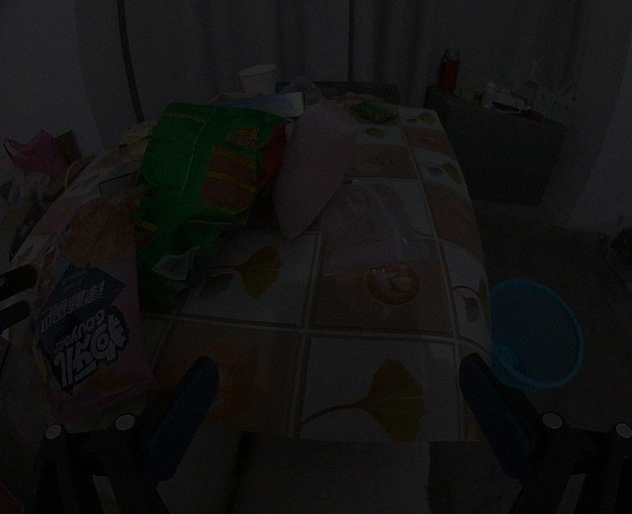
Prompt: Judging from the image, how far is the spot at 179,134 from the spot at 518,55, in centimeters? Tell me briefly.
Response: Best guess: 145.7 cm.

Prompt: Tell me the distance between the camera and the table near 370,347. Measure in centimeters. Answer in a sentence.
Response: It's 18.5 cm away.

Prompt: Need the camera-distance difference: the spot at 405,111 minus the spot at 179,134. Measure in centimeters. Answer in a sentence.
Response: It's 26.2 cm farther away.

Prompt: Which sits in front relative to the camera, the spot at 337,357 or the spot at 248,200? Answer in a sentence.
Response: The spot at 337,357 is nearer.

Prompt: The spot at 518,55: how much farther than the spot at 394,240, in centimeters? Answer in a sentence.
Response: That's about 62.7 cm.

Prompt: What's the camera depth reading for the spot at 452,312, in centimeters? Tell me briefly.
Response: Looks like 20.0 cm.

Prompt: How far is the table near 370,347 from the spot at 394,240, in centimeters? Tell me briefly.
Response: approx 10.2 cm

